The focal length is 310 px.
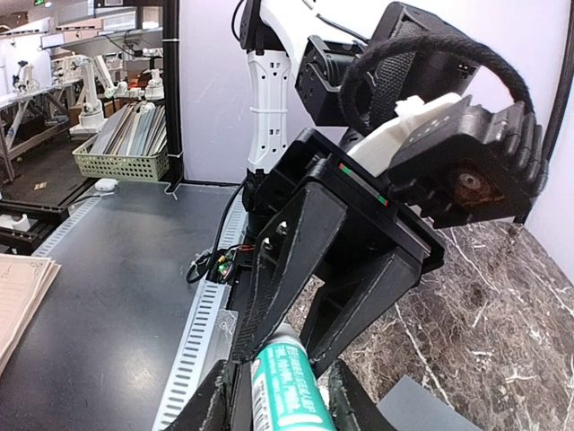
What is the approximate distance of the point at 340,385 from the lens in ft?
0.246

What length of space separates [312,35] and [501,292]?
563 millimetres

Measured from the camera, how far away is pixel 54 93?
2991 mm

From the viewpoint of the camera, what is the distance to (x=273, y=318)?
114 mm

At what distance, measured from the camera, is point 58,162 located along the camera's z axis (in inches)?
106.15

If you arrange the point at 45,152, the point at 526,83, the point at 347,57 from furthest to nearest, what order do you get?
1. the point at 45,152
2. the point at 526,83
3. the point at 347,57

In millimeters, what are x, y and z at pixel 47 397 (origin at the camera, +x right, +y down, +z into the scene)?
(-289, 226, 261)

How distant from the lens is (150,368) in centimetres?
33.3

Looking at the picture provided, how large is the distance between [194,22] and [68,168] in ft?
9.164

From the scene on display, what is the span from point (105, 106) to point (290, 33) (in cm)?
113.0

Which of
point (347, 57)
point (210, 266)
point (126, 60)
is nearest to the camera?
point (347, 57)

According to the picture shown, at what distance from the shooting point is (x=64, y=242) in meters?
0.519

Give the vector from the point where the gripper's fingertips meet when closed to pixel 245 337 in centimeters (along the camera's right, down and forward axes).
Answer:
(-1.4, -0.3, 2.5)

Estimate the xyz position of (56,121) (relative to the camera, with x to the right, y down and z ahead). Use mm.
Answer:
(-2874, -1224, 3143)

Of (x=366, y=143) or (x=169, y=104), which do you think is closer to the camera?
(x=366, y=143)

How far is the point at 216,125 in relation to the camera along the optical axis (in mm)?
699

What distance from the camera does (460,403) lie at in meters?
0.302

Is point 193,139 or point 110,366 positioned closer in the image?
point 110,366

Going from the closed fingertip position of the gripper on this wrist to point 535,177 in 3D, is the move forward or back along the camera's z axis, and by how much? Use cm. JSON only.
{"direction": "back", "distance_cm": 3.2}

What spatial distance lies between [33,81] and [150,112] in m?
2.876

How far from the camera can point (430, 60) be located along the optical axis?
13.7cm

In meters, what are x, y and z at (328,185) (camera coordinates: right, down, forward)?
(0.021, -0.013, 0.129)

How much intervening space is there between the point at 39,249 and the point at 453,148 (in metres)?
0.685

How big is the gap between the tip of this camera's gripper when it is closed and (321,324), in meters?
0.061

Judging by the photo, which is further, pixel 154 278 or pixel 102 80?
pixel 102 80

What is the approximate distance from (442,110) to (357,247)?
80mm

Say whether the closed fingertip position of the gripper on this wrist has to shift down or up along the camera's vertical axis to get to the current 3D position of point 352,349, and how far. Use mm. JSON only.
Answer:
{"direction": "down", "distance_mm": 130}
